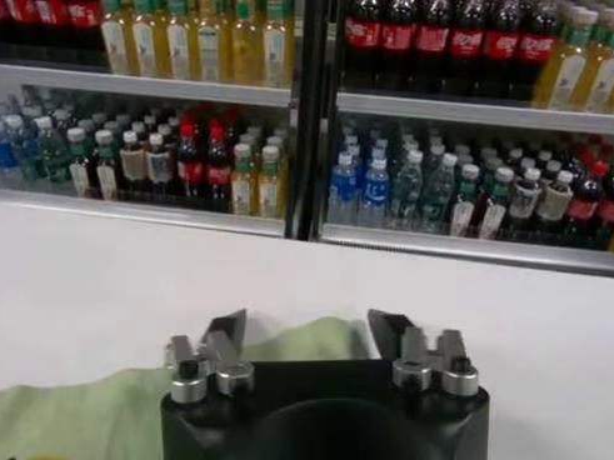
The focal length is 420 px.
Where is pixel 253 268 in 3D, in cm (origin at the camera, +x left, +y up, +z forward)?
(3.4, -2.4, 26.3)

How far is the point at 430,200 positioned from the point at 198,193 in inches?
23.32

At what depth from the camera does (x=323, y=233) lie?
104.8 centimetres

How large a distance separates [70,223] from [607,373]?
34.0cm

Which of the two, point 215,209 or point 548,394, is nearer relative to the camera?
point 548,394

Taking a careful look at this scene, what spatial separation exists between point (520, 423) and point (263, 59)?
888mm

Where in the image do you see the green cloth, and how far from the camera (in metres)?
[309,339], 0.217 metres

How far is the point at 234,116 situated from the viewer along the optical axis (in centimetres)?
111.3

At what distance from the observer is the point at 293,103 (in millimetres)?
868

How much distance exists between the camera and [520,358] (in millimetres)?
216

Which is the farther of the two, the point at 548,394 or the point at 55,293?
the point at 55,293

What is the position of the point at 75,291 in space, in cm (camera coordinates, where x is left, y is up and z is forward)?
(13.2, -3.5, 23.2)

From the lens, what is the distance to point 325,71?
820 mm

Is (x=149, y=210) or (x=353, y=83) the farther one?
(x=149, y=210)

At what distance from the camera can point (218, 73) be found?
36.62 inches

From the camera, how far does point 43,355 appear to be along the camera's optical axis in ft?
0.641

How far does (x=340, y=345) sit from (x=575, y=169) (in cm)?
102.2

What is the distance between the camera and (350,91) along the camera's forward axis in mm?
896
